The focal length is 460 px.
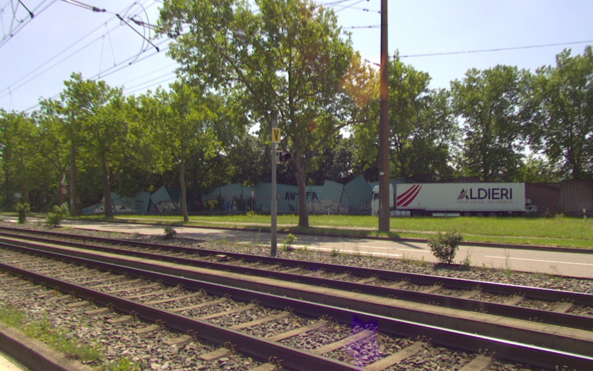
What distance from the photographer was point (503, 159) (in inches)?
2114

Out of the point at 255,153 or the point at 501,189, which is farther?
the point at 255,153

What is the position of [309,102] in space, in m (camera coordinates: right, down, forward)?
(0.84, -5.04, 28.87)

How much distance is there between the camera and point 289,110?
25.0 meters

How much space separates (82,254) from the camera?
1257 cm

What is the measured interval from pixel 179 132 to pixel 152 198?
39.7 m

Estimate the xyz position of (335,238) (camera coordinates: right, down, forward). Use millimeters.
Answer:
(1786, 2370, 20966)

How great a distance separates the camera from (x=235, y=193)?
64.5 m

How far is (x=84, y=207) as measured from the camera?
253ft

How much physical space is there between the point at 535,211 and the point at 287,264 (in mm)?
45305

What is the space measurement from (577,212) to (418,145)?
62.6 ft

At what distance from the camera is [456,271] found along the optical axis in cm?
910

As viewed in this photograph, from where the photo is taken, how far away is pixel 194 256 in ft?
42.2

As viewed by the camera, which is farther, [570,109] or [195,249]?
[570,109]

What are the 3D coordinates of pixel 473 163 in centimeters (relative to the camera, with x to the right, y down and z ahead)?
(2006, -240, 5187)

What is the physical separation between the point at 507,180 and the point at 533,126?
936cm

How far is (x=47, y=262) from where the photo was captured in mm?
11966

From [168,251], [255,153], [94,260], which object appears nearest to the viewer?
[94,260]

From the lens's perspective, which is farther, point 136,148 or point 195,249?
point 136,148

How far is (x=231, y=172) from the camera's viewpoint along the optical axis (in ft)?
240

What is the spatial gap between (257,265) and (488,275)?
5.13m

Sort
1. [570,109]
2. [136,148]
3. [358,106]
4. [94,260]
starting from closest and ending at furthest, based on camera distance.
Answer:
[94,260]
[358,106]
[136,148]
[570,109]

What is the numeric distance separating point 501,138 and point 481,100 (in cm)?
1146
